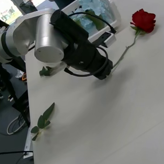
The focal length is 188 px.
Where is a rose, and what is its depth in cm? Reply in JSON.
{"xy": [143, 20], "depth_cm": 67.0}
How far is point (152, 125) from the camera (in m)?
0.448
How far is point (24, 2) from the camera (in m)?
3.898
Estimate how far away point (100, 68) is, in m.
0.534
